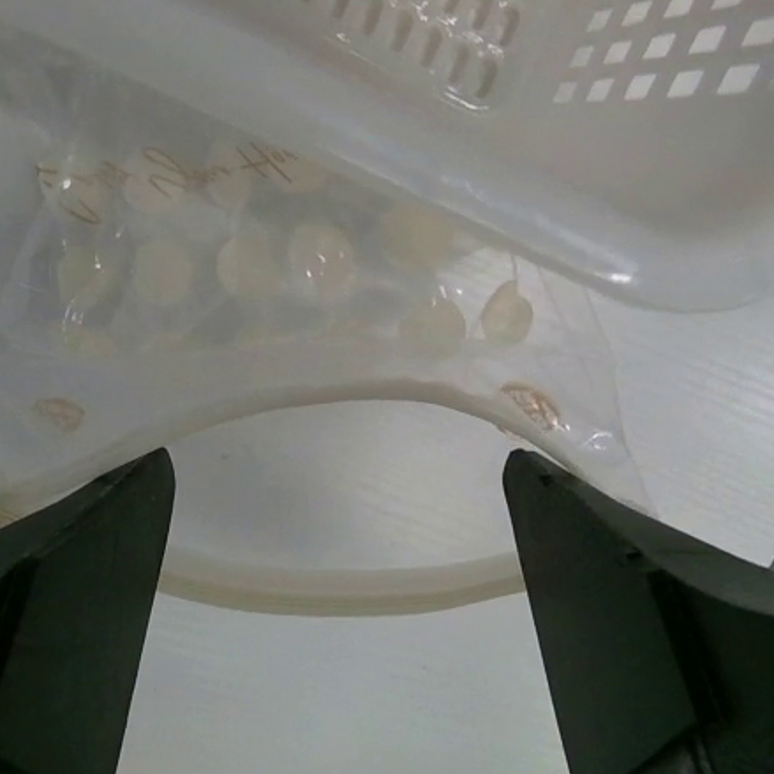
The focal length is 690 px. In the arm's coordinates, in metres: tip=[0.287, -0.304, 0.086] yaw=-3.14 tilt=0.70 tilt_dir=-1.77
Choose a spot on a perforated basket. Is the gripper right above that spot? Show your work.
Perforated basket: pixel (677, 124)
Going straight down, the gripper lands at: (308, 401)
Offset right in the picture ≈ 0.075 m
Offset up in the picture ≈ 0.076 m
Picture right, in the arm's axes = (cos(yaw), sin(yaw)) = (cos(-3.14), sin(-3.14)) = (-1.000, -0.002)
Picture up, in the arm's axes = (-sin(yaw), cos(yaw)) = (0.002, -1.000)
Move = offset right · picture right + offset up · picture up = 0.075 · (-1.000, -0.002) + 0.076 · (0.002, -1.000) = (-0.075, -0.076) m
Target = tip + move = (0.287, -0.304) + (-0.075, -0.076) = (0.212, -0.380) m
Distance to move = √((-0.075)² + (-0.076)²) = 0.107 m
Lined up (within 0.02 m)? 0.107 ≥ 0.02, so no
